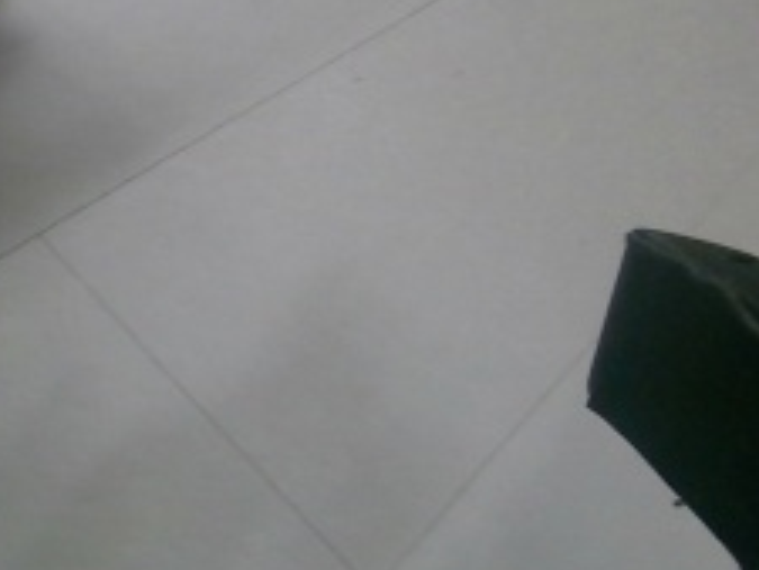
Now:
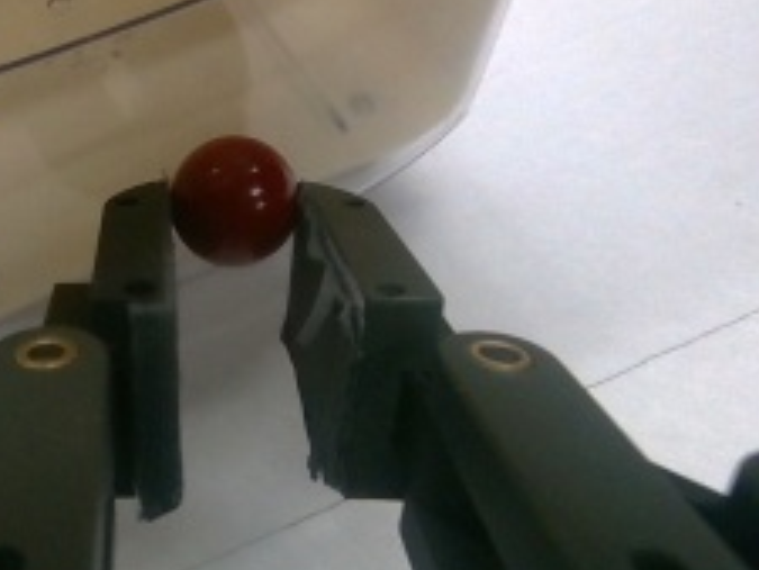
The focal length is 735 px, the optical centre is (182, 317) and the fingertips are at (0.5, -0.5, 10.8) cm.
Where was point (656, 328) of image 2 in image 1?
[220, 106]
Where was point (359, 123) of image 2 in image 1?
out of view
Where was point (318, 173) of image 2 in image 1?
out of view
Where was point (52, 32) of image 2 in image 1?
out of view
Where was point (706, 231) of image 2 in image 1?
[250, 37]
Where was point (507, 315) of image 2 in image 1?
[107, 110]
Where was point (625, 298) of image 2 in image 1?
[197, 87]
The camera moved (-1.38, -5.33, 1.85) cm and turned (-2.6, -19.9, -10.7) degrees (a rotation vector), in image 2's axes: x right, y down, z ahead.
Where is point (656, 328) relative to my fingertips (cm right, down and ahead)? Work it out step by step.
In image 1: (220, 106)
Lens distortion: small
Without the rotation = (220, 106) rotated by (2.6, 19.9, 10.7) degrees = (541, 85)
Shift in y = 85 − 328 = -243 px
Pixels from centre = 85 − 317 = -232 px
Depth = (focal length × move down − pixels from centre × move ahead) / shift = (735 × (-5.33) − (-232) × 1.85) / (-243) = (-3917.55 − (-429.2)) / (-243) = -3488.35 / (-243) = 14.4 cm
Right of the camera = (x − centre x) × depth / focal length = (656 − 182) × 14.4 / 735 = 9.3 cm
Down from the camera = (y − centre y) × depth / focal length = (328 − 317) × 14.4 / 735 = 0.2 cm
From the fingertips = (right, down, depth) − fingertips = (9.3, 0.2, 14.4) − (0.5, -0.5, 10.8) = (8.8, 0.7, 3.6) cm
Between the fingers? no
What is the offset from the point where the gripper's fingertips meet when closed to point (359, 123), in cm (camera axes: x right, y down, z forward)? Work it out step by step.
In image 1: out of view, so can't triangulate
Depth by eye ≈ 14.5 cm
Right of the camera = (x − centre x) × depth / focal length = (359 − 182) × 14.5 / 735 = 3.5 cm
Down from the camera = (y − centre y) × depth / focal length = (123 − 317) × 14.5 / 735 = -3.8 cm
From the fingertips = (right, down, depth) − fingertips = (3.5, -3.8, 14.5) − (0.5, -0.5, 10.8) = (3.0, -3.3, 3.7) cm
Between the fingers? no
